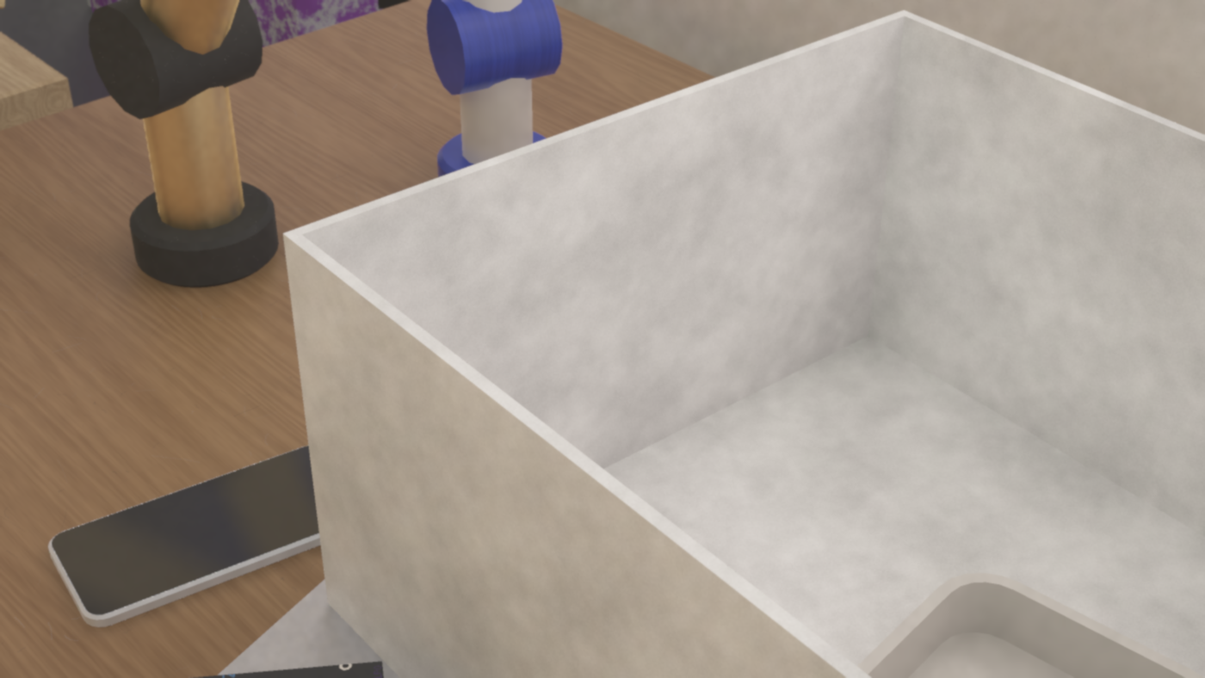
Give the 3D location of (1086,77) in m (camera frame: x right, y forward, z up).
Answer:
(0.339, 1.153, 0.184)

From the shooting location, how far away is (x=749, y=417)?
0.974 m

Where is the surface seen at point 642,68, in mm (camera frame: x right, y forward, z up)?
(34, 1387, 228)

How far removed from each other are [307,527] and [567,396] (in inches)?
6.16

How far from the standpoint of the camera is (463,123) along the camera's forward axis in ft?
3.813

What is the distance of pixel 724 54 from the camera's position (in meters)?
1.426

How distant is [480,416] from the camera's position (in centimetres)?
63.4

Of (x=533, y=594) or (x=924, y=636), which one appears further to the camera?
(x=924, y=636)

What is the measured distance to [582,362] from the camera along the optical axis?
880 mm

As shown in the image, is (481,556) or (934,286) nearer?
(481,556)

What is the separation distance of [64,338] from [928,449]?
544 mm

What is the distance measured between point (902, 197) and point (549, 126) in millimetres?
397

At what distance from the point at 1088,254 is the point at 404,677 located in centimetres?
42.2

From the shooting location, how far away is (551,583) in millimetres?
638

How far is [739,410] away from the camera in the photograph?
979mm

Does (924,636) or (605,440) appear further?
(605,440)

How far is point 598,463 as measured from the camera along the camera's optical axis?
0.928m
